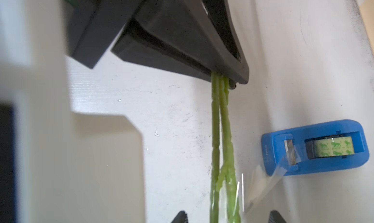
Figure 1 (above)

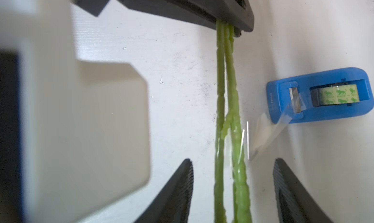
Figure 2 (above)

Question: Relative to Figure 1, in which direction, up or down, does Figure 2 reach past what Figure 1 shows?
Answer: down

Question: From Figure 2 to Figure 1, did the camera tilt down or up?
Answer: up

